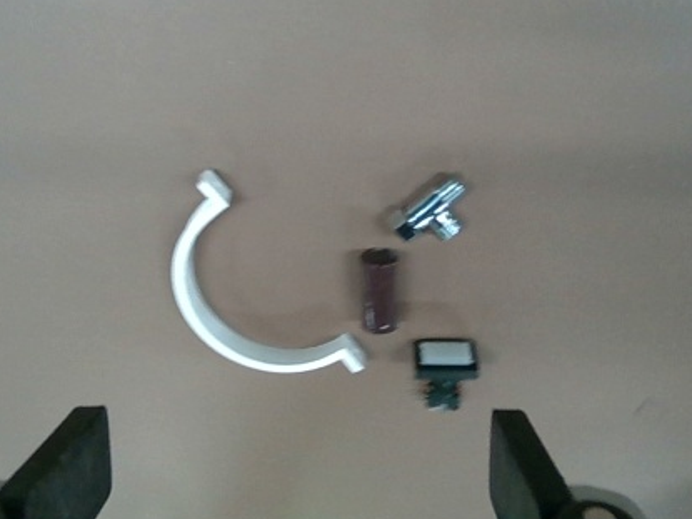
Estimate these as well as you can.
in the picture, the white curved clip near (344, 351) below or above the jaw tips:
Above
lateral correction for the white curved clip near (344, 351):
Right
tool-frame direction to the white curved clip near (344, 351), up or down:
Down
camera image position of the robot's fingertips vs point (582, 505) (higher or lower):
Higher
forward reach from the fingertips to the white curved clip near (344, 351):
348 millimeters
